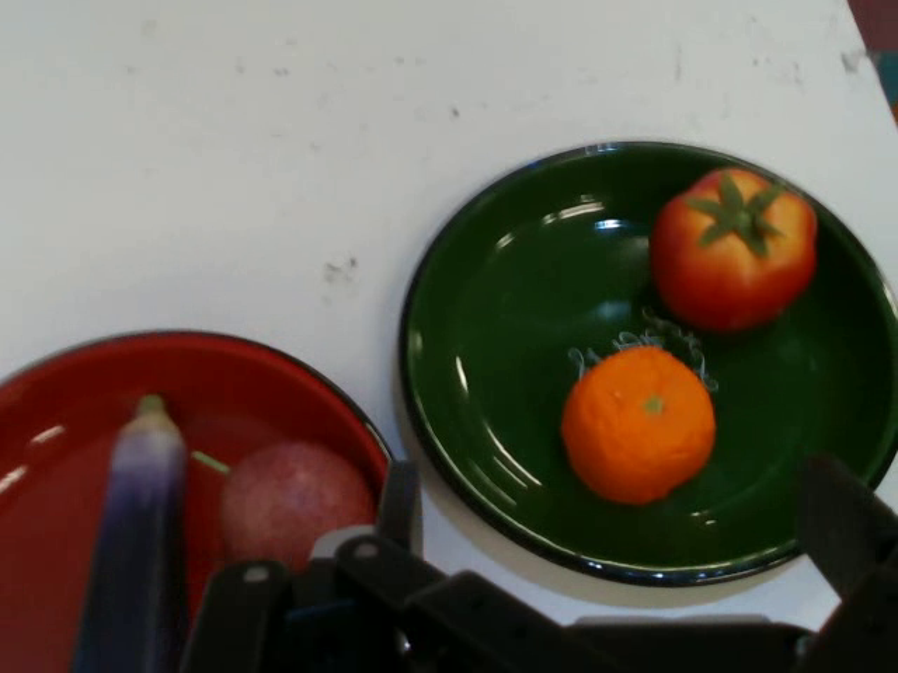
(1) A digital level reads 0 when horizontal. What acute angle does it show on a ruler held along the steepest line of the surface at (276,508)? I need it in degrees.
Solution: 12
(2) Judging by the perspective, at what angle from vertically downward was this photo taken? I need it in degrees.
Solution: 28
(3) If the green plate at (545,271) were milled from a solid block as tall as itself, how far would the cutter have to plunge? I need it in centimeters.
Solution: 3
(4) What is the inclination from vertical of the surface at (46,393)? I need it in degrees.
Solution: 26
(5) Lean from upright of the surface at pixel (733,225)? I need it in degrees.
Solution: 86
